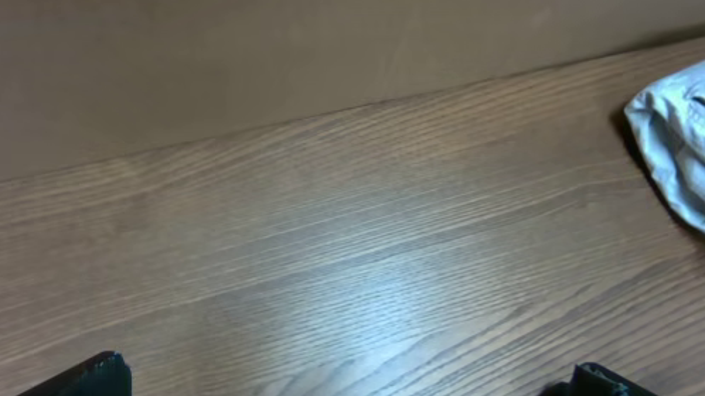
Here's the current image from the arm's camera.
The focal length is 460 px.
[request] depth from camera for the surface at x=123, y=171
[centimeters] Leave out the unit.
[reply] 46.4
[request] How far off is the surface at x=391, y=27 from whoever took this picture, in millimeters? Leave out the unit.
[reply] 388
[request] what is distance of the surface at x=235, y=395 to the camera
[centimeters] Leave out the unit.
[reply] 39.9
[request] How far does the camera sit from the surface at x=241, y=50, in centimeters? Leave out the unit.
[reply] 35.9
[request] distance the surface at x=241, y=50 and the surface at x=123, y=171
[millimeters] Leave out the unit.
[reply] 200
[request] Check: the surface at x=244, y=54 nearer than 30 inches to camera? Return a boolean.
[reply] True
